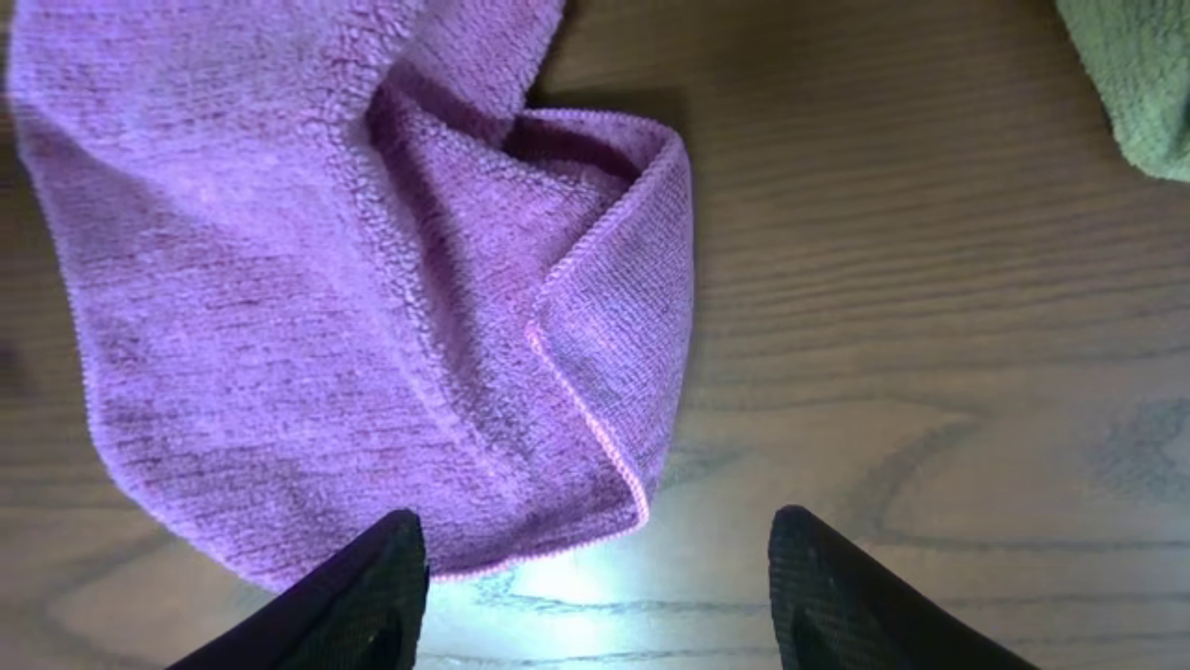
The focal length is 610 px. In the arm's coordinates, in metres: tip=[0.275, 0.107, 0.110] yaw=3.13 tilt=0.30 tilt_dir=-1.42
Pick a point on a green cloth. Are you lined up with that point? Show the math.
Green cloth: pixel (1129, 34)
Spot straight below the gripper: (603, 426)
Error right in the image ≈ 0.146 m
Error up in the image ≈ 0.109 m
Image right, in the arm's axes = (cos(yaw), sin(yaw)) = (cos(3.13), sin(3.13)) = (-1.000, 0.012)
Image up, in the arm's axes = (-sin(yaw), cos(yaw)) = (-0.012, -1.000)
Move = error right × image right + error up × image up = 0.146 × (-1.000, 0.012) + 0.109 × (-0.012, -1.000) = (-0.147, -0.107) m
New position = tip + move = (0.275, 0.107) + (-0.147, -0.107) = (0.128, 0.000) m
Length of the move = √((-0.147)² + (-0.107)²) = 0.182 m
Lined up (within 0.02 m)? 0.182 ≥ 0.02, so no
